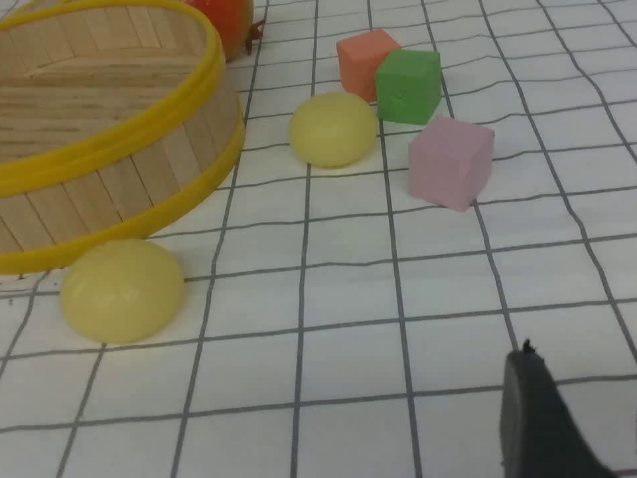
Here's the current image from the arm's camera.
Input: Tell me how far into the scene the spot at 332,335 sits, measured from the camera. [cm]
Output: Approximately 27.8 cm
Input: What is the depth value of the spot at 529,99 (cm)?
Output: Approximately 38.7 cm
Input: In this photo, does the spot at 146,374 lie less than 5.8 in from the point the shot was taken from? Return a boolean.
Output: False
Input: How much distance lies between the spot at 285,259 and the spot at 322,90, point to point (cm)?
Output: Approximately 16.9 cm
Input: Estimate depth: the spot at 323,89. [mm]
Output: Approximately 440 mm
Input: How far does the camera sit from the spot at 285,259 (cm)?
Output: Approximately 32.0 cm
